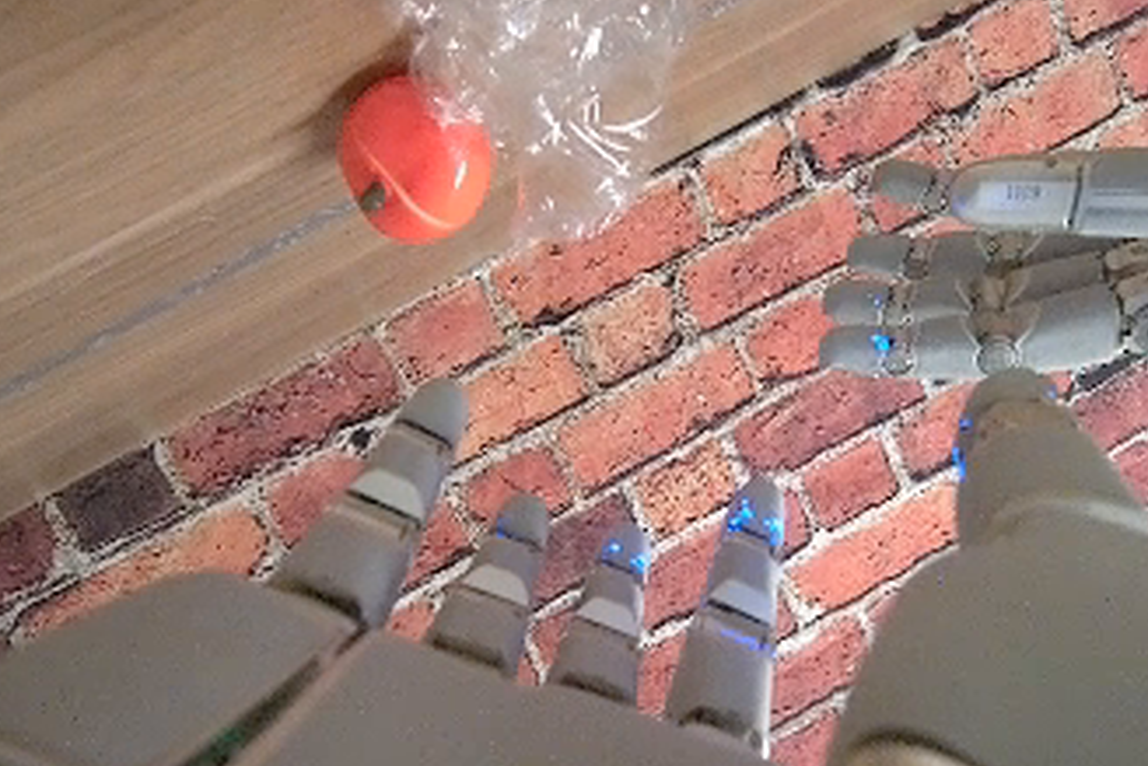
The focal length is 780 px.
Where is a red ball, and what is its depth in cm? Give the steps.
Position in the image: (414, 159)
Endpoints: (371, 220), (442, 120)
Size in the image = sqrt((442 - 371)^2 + (220 - 120)^2) = 123 px
Real size ≈ 4.5 cm
Distance from the camera = focal length * real size / size in the image = 780 * 4.5 / 123 = 28.5 cm
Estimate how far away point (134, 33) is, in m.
0.213
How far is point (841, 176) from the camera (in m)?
0.701
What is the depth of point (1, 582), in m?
0.630
